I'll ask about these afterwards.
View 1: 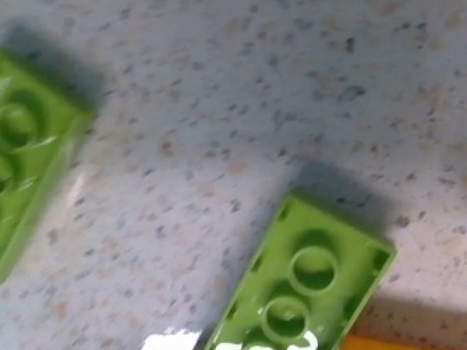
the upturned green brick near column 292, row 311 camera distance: 146 mm
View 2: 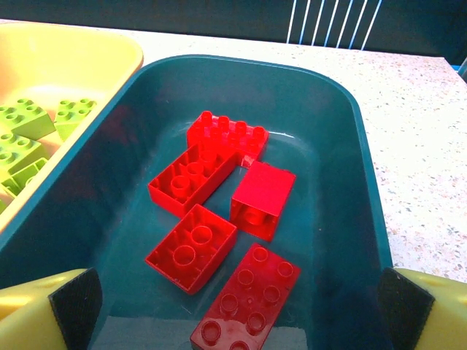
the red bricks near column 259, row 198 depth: 181 mm
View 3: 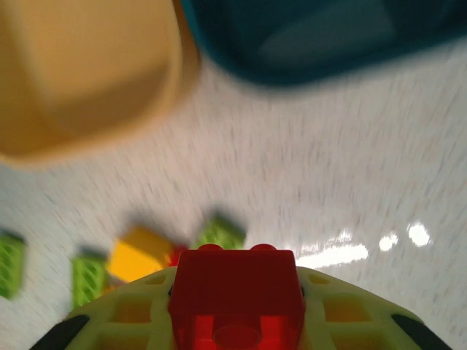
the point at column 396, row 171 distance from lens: 197 mm
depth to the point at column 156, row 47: 209 mm
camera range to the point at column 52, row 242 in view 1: 169 mm
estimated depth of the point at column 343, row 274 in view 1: 140 mm
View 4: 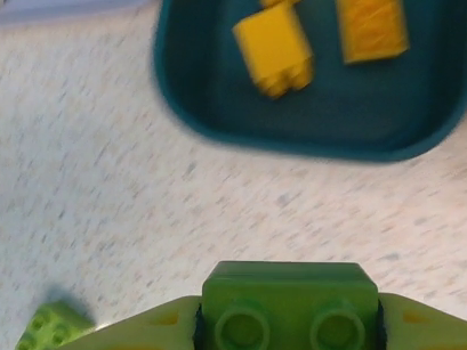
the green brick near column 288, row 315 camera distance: 79 mm
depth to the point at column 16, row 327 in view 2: 60 mm
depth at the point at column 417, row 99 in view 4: 256 mm
